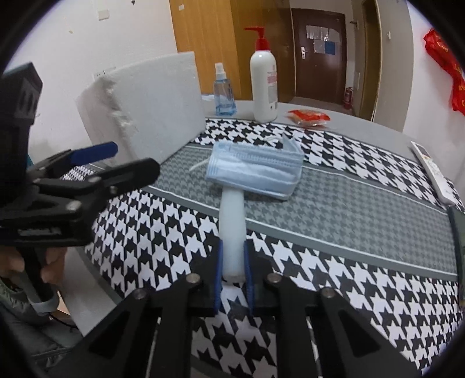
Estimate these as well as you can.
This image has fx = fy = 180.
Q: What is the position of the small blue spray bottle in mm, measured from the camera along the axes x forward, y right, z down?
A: (366, -17, -213)
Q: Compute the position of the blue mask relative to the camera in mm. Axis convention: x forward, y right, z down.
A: (168, 28, -27)
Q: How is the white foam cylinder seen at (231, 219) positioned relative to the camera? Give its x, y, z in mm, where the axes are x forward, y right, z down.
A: (148, -1, 18)
